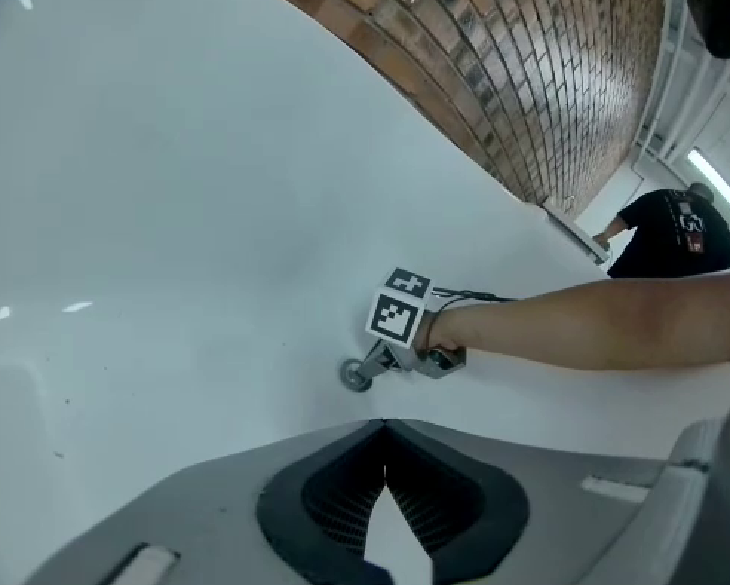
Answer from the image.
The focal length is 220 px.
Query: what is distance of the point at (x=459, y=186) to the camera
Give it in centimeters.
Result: About 41 cm.
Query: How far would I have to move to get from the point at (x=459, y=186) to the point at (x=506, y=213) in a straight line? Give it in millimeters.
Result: Looks like 120 mm.
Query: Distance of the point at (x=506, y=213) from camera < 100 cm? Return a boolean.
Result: True
